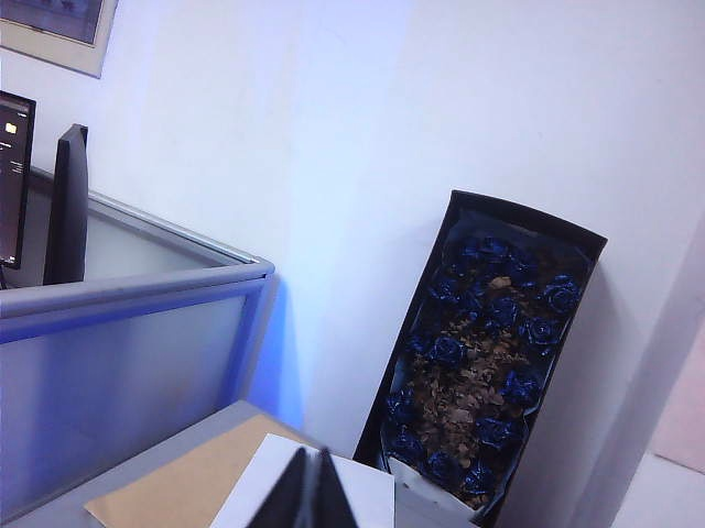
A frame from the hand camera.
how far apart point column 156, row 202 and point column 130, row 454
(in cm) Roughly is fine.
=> Approx. 51cm.
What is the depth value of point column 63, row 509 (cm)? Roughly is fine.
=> Approx. 38cm.
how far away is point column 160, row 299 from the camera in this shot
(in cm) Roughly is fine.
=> Approx. 66cm.
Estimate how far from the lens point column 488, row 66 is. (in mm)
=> Approx. 783mm.
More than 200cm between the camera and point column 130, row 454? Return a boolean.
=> False
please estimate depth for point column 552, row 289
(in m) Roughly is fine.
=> Approx. 0.69m.
